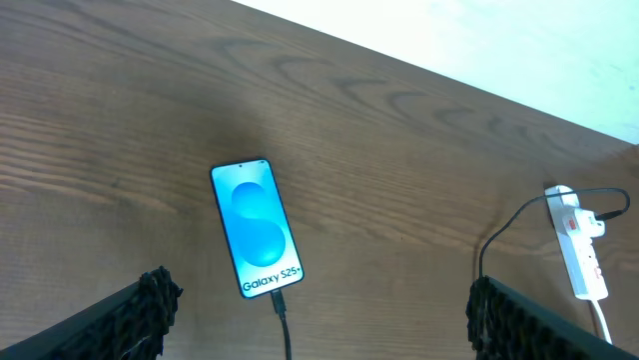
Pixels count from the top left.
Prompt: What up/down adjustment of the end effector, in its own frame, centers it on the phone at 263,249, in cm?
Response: down by 16.0

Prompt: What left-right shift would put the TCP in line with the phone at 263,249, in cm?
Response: left by 6.7

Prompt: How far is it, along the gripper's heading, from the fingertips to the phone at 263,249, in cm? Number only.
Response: 22.5

